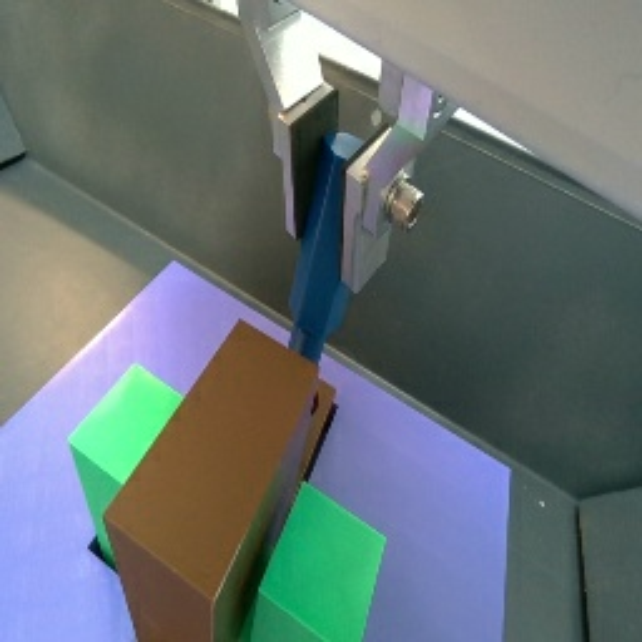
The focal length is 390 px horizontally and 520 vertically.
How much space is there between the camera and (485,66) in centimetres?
6.4

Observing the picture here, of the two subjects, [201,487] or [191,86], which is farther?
[191,86]

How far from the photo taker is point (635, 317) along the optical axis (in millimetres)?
241

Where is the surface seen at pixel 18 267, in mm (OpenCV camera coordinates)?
(-231, -31, 303)

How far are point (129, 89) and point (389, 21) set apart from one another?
1.056 feet

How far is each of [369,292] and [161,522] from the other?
9.07 inches

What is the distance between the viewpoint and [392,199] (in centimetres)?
11.9

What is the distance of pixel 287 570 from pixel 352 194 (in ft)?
0.289

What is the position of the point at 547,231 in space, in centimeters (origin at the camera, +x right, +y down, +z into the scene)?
(14.9, -4.2, 24.8)

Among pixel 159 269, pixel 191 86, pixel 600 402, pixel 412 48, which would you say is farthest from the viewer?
pixel 159 269

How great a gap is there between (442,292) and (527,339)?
0.204 ft

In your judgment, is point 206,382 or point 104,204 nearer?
point 206,382

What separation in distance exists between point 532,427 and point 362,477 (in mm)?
159

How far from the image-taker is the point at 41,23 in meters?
0.338

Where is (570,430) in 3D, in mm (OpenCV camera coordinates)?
(181, 58, 274)

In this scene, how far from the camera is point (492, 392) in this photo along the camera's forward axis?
0.940 ft

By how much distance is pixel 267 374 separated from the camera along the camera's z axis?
12.0 centimetres

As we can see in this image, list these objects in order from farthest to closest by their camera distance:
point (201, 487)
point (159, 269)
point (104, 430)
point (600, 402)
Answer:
point (159, 269)
point (600, 402)
point (104, 430)
point (201, 487)

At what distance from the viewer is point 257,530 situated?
0.103m

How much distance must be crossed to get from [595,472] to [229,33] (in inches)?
13.98

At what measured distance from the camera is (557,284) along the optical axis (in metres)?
0.253

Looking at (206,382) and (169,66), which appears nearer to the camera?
(206,382)

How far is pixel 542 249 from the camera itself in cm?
25.1
